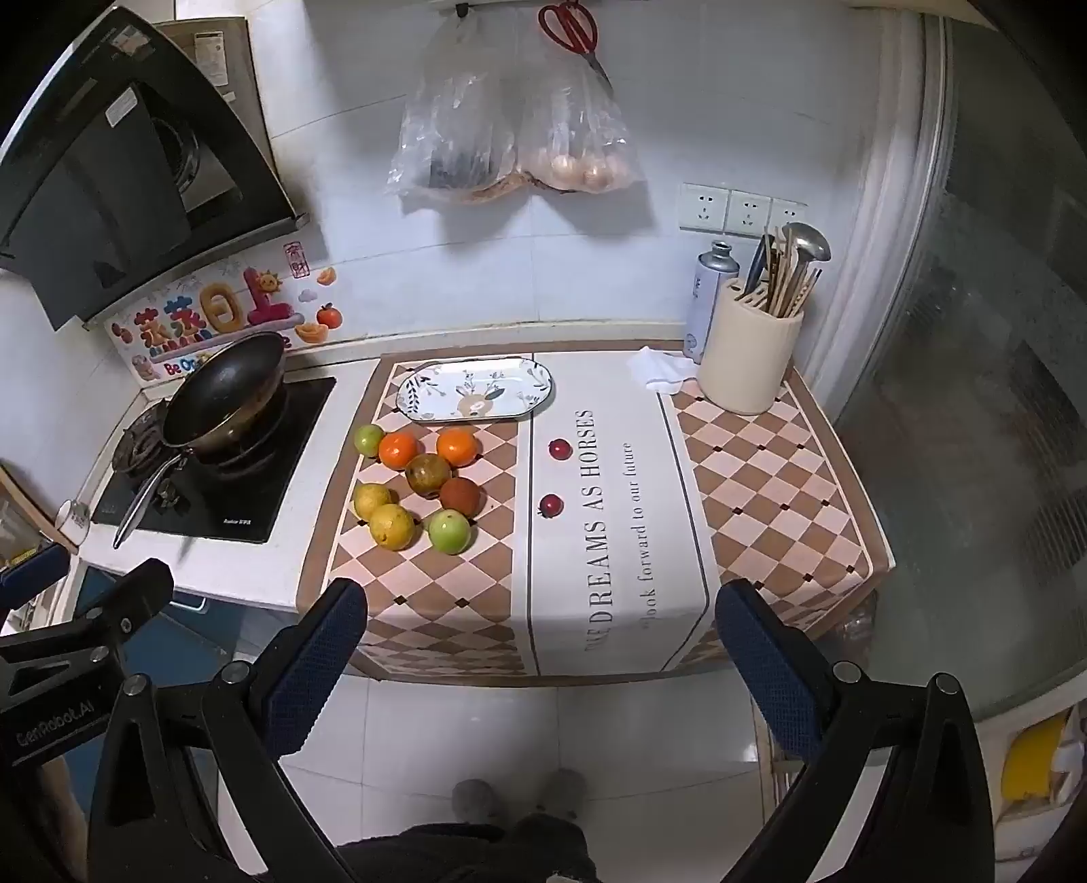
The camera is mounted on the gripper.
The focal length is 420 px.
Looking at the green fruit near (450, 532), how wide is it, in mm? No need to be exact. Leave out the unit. 54
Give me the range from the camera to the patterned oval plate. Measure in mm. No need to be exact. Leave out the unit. 738
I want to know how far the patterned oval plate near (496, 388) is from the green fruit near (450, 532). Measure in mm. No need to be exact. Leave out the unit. 317
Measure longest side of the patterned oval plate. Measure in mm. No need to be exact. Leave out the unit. 279
